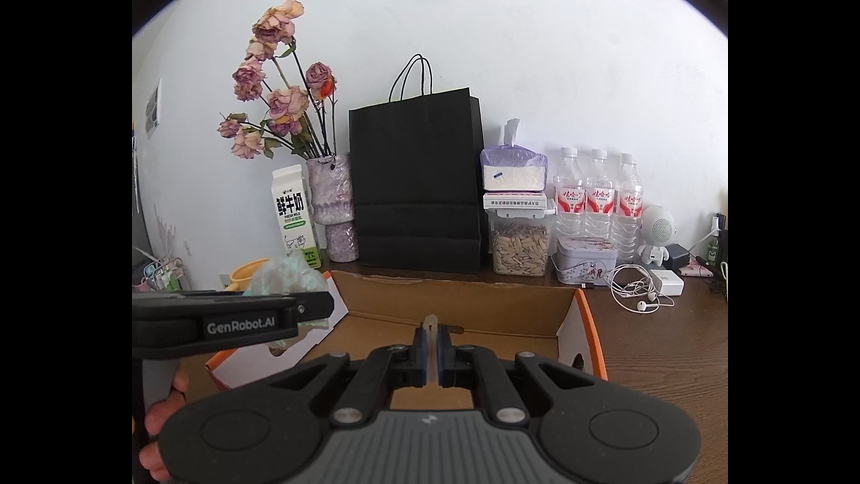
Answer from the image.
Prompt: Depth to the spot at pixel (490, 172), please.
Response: I'd say 15.8 in.

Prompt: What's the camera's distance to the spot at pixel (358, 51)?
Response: Depth: 19.2 in.

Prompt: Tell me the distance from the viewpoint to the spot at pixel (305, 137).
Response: Around 19.0 in.

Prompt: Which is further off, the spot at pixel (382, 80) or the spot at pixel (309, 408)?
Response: The more distant is the spot at pixel (382, 80).

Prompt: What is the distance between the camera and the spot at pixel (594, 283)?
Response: About 16.1 in from the camera.

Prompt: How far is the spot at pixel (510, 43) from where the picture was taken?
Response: About 15.6 in from the camera.

